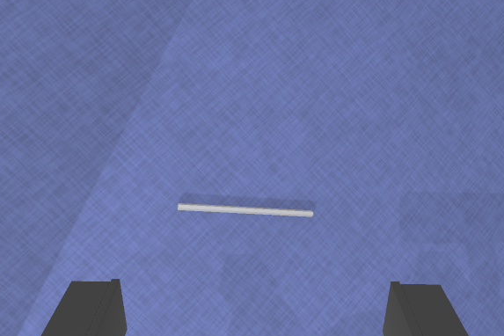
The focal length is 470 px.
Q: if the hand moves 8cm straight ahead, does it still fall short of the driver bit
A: Yes.
